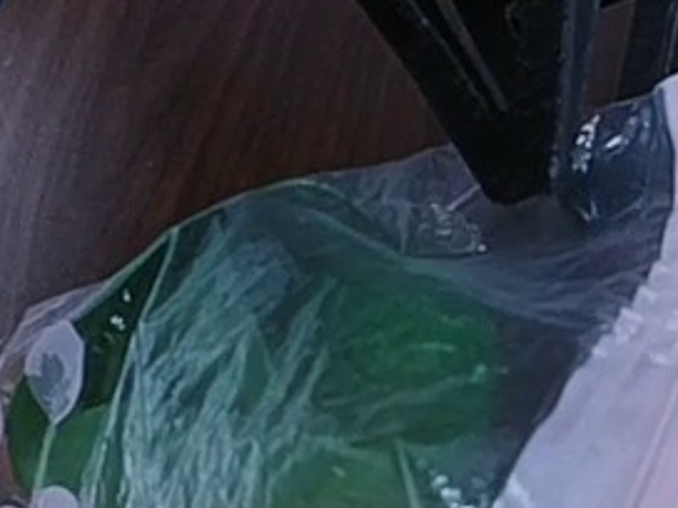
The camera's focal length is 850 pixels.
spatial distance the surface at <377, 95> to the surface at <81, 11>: 15.7 cm
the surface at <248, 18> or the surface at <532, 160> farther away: The surface at <248, 18>
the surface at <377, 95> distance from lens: 43.1 cm
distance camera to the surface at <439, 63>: 14.8 cm
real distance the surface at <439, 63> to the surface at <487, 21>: 4.1 cm
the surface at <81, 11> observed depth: 39.6 cm
